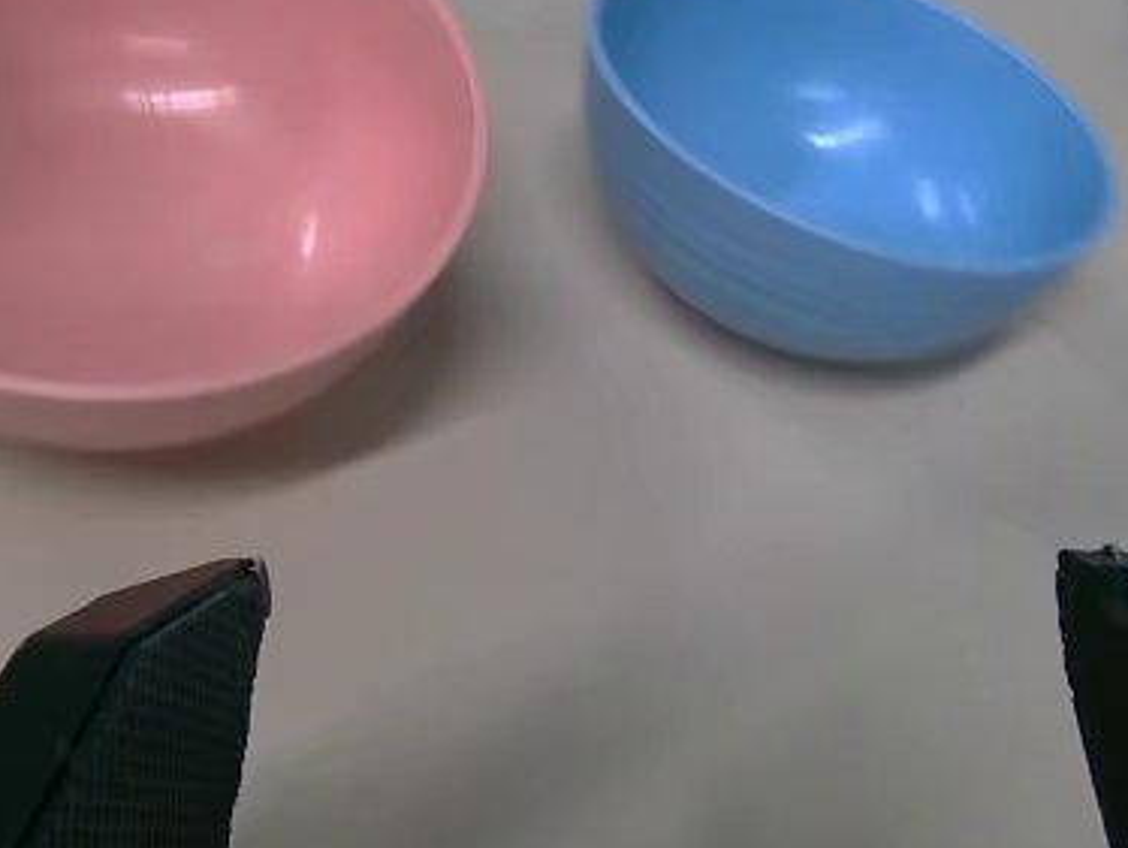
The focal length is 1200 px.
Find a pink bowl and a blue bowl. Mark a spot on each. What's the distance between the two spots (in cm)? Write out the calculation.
Pink bowl: at (146, 161), depth ≈ 27.6 cm
Blue bowl: at (836, 164), depth ≈ 33.7 cm
Offset across the image ≈ 17.6 cm
Depth offset = 33.7 - 27.6 = 6.1 cm
Distance = sqrt(offset across the image^2 + depth offset^2) = sqrt(17.6^2 + 6.1^2) = 18.6 cm
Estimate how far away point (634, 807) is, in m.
0.21
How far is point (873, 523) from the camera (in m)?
0.28
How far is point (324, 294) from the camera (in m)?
0.26
